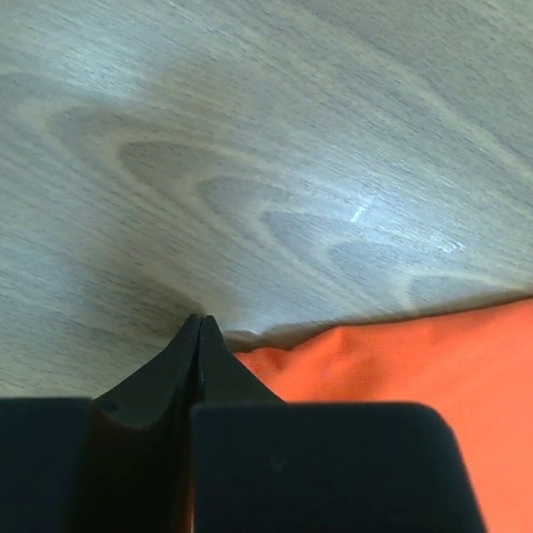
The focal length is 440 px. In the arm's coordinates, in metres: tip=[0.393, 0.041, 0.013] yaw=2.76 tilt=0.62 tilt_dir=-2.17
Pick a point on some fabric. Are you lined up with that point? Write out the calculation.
Fabric: at (488, 366)
Spot straight below the gripper: (200, 317)
Gap right in the image ≈ 0.114 m
Gap up in the image ≈ -0.027 m
Image right, in the arm's axes = (cos(yaw), sin(yaw)) = (cos(2.76), sin(2.76)) = (-0.928, 0.372)
Image up, in the arm's axes = (-sin(yaw), cos(yaw)) = (-0.372, -0.928)
Move = gap right × image right + gap up × image up = 0.114 × (-0.928, 0.372) + (-0.027) × (-0.372, -0.928) = (-0.096, 0.067) m
Target = tip + move = (0.393, 0.041) + (-0.096, 0.067) = (0.297, 0.108) m
Length of the move = √((-0.096)² + 0.067²) = 0.117 m
Lined up (within 0.02 m)? 0.117 ≥ 0.02, so no
